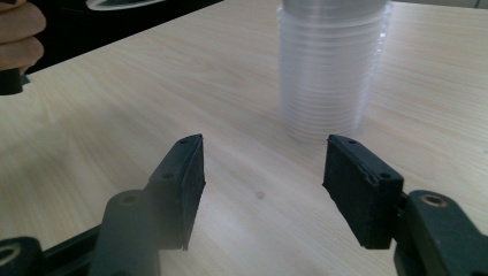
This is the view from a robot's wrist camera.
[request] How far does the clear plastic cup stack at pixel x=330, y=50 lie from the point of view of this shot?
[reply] 151 millimeters
